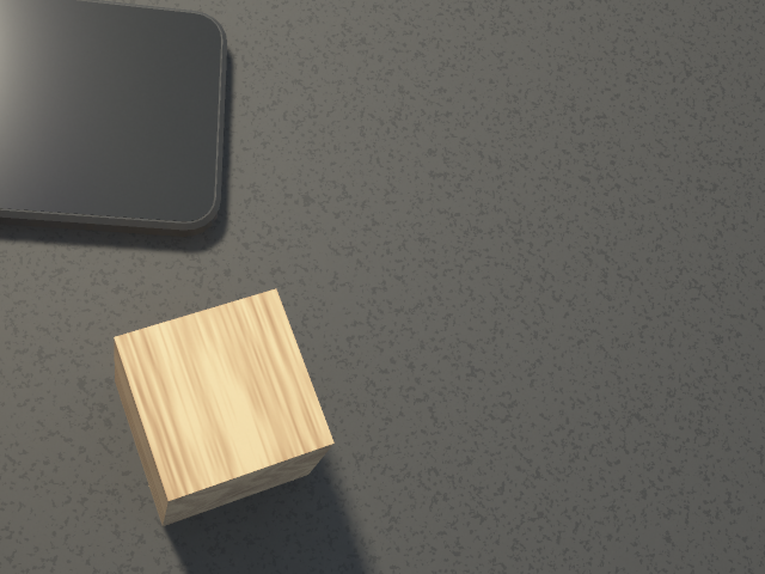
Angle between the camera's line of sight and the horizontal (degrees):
67
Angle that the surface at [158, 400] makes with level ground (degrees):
0
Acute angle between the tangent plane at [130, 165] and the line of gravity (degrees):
90
